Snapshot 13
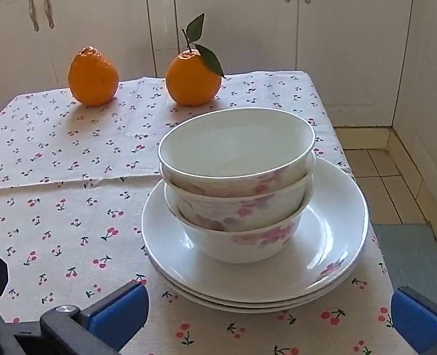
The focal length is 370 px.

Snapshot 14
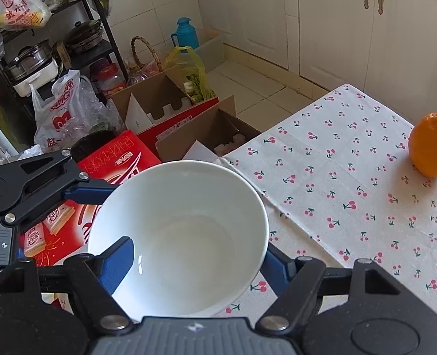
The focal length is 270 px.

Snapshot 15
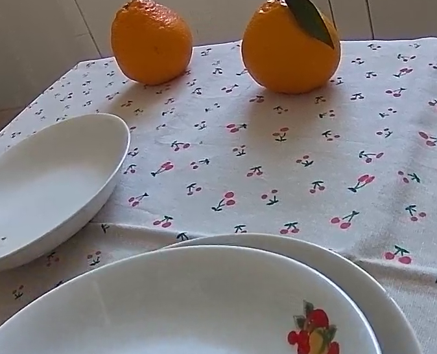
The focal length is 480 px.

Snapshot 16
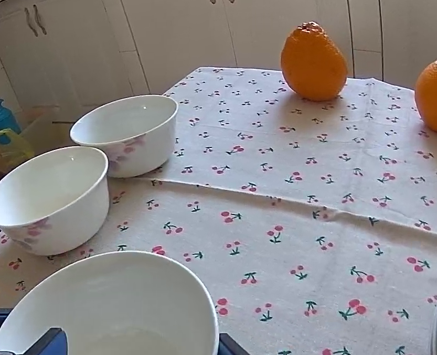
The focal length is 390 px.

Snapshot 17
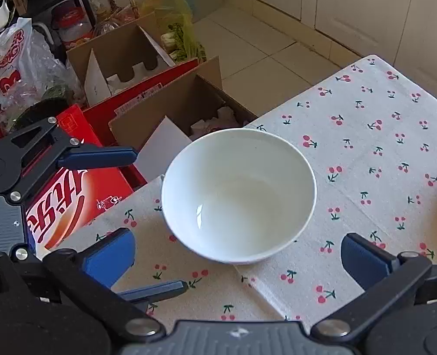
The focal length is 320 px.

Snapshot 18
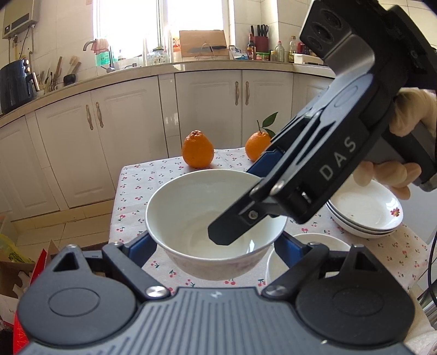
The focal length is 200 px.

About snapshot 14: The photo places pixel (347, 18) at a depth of 85.4 centimeters.
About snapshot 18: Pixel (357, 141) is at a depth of 6.5 centimeters.
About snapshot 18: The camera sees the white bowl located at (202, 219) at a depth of 18.6 centimeters.
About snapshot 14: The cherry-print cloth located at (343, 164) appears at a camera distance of 35.0 centimeters.
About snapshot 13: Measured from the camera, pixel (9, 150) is 49.8 centimeters away.
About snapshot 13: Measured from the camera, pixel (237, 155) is 29.5 centimeters away.
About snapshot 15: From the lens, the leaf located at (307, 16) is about 34.6 centimeters away.
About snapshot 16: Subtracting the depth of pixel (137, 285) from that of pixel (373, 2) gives 74.5 centimeters.
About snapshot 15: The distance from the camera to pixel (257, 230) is 27.9 centimeters.
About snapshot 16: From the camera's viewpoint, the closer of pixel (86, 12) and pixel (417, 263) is pixel (417, 263).
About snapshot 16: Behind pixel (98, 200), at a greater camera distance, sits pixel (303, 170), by 6.3 centimeters.
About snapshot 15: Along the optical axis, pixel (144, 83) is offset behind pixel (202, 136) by 11.5 centimeters.
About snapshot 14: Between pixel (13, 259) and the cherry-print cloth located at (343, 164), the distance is 37.7 centimeters.
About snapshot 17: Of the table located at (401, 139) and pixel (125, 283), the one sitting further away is the table located at (401, 139).
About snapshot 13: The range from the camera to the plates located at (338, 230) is 29.0 centimeters.
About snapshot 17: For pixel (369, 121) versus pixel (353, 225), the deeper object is pixel (369, 121).
